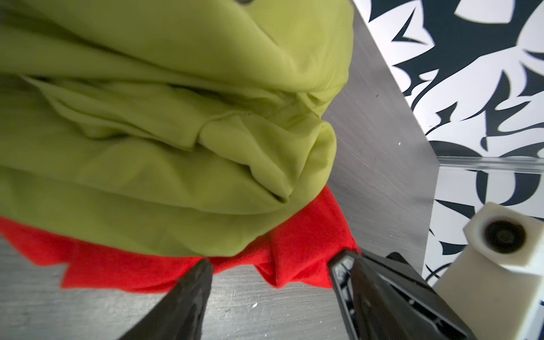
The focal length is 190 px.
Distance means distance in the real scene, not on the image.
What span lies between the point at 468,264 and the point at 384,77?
1.264 feet

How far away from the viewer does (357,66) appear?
0.34 m

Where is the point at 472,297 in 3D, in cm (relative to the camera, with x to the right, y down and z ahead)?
(12.3, 7.9, 12.0)

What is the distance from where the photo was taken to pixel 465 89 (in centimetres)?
45.9

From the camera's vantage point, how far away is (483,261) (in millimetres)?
122

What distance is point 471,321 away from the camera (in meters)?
0.12

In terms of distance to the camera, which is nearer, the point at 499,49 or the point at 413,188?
the point at 499,49

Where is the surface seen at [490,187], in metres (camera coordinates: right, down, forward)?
(0.733, 0.078, 0.655)

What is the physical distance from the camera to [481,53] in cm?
37.5

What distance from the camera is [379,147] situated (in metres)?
0.41

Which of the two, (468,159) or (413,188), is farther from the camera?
(468,159)

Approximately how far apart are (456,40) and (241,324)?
22.56 inches

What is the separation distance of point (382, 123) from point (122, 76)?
44.5 centimetres

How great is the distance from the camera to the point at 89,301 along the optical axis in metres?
0.14

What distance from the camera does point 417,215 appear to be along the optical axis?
1.978 ft

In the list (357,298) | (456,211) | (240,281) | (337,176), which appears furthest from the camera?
(456,211)

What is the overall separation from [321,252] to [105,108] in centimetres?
14.0
